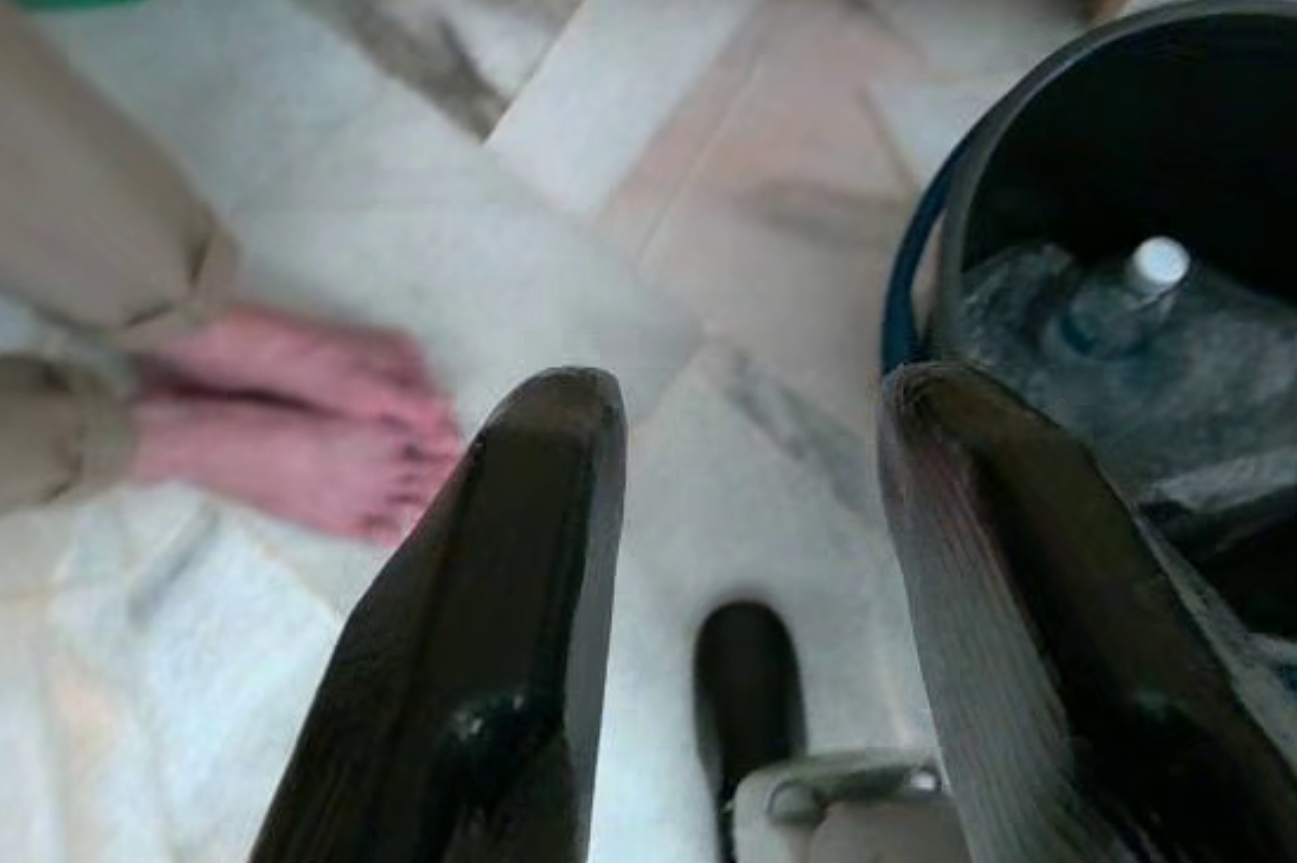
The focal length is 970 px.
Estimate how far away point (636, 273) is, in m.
0.701
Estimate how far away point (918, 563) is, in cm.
9.0
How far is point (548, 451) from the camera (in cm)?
7.5
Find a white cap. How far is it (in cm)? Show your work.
Location: (1158, 269)
Opposite edges: (1135, 289), (1179, 245)
Span in pixels = √((1179 − 1135)² + (289 − 245)²) = 62 px
Actual span ≈ 3.3 cm
Depth = focal length × actual span / span in pixels = 970 × 3.3 / 62 = 51.6 cm
